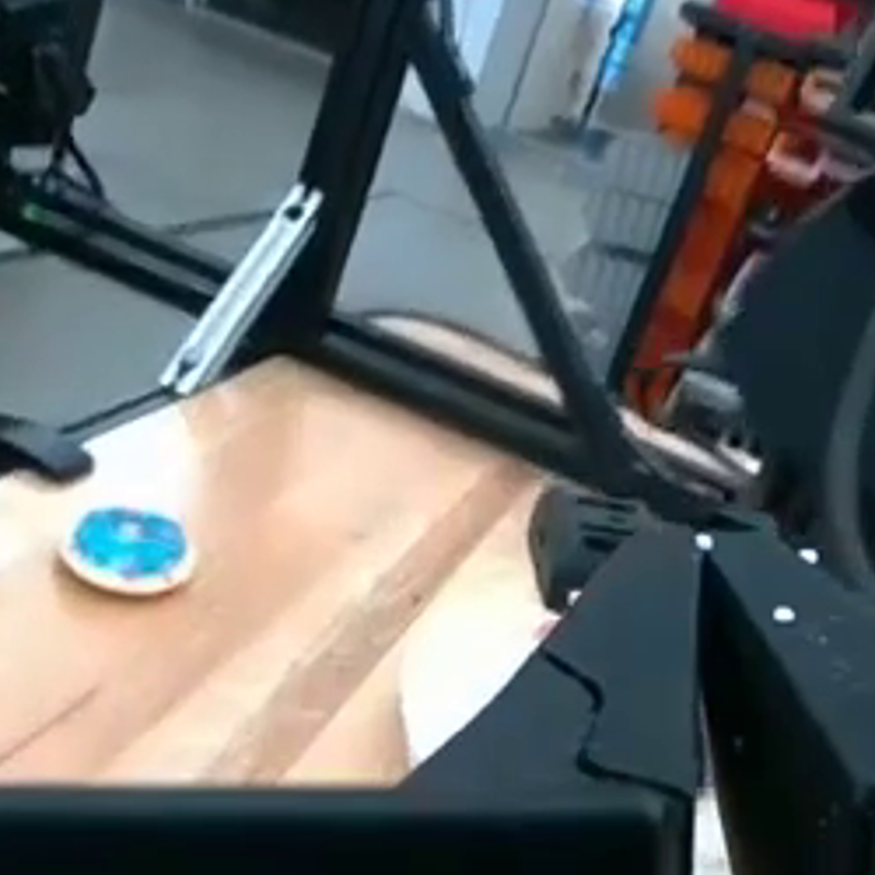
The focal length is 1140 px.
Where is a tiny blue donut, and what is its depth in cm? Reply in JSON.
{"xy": [131, 544], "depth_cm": 43.5}
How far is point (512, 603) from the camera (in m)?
0.50
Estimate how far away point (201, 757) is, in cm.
36.3
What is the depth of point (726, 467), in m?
0.75
